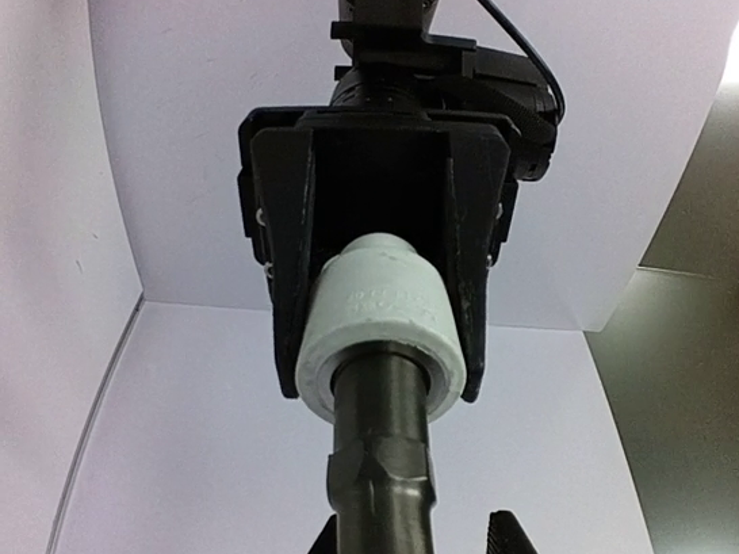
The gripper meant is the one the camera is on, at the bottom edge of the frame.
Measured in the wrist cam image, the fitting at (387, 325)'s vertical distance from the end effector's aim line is 4.2 cm up.
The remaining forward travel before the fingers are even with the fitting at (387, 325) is 1.7 cm.
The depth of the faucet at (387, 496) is 7.0 cm.
